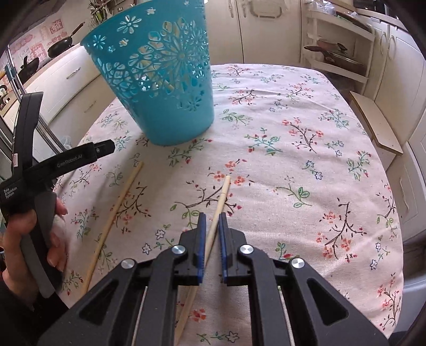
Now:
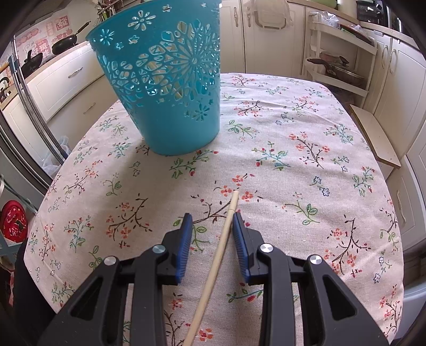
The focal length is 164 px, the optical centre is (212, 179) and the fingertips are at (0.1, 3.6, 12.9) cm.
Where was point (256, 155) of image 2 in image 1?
[248, 142]
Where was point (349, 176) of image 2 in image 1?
[343, 160]
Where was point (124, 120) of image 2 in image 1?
[124, 115]
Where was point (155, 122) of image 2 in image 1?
[150, 115]
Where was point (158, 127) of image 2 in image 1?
[154, 119]
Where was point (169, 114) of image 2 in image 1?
[163, 107]
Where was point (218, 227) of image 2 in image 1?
[211, 210]
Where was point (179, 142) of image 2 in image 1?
[175, 133]
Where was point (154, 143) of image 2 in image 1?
[151, 135]
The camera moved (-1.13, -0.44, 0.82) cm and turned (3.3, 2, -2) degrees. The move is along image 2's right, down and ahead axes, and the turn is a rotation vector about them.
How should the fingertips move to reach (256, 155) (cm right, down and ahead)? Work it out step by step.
Match in image 1: (248, 142)
Lens distortion: small
With the camera's turn undone = (248, 142) rotated by (-3.3, -2, 2) degrees = (243, 153)
Parallax in x = 243 - 256 = -13 px
Pixels from centre = 243 - 212 = 31 px
Depth = (focal length × move right - pixels from centre × move ahead) / parallax = (164 × (-1.13) - 31 × 0.82) / (-13) = (-185.32 - 25.42) / (-13) = -210.74 / (-13) = 16.2 cm
Right of the camera ≈ 4.5 cm
Down from the camera ≈ -2.4 cm
From the fingertips = (right, down, depth) - fingertips = (4.5, -2.4, 16.2) - (0.1, 3.6, 12.9) = (4.4, -6.0, 3.3) cm
If I closed now, would that point be between the fingertips? no
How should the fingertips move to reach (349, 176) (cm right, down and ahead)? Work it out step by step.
Match in image 1: (343, 160)
Lens distortion: too large to triangulate
Estimated depth ≈ 13.4 cm
Right of the camera ≈ 15.1 cm
Down from the camera ≈ -0.3 cm
From the fingertips = (right, down, depth) - fingertips = (15.1, -0.3, 13.4) - (0.1, 3.6, 12.9) = (15.0, -3.9, 0.5) cm
If I closed now, would that point be between the fingertips? no
